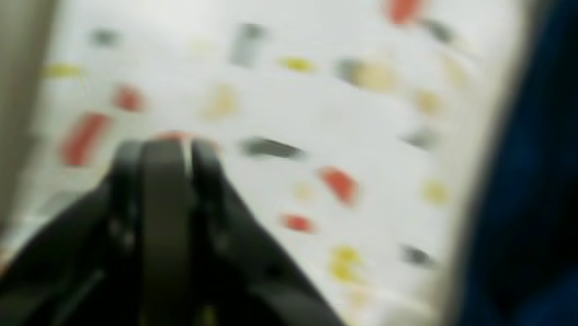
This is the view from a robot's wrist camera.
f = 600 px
So how far away from us is the surface at [225, 112] in this picture? In cm, please.
20.4cm
So how far away from us is the surface at [188, 236] in this picture? In cm, please.
9.8cm
So how far away from us is the surface at [276, 159] in this picture? In cm, please.
20.5cm
So how far away from us is the surface at [451, 0] in this picture? In cm, please.
20.5cm
So how far away from us is the surface at [365, 314] in this picture? In cm, please.
20.2cm
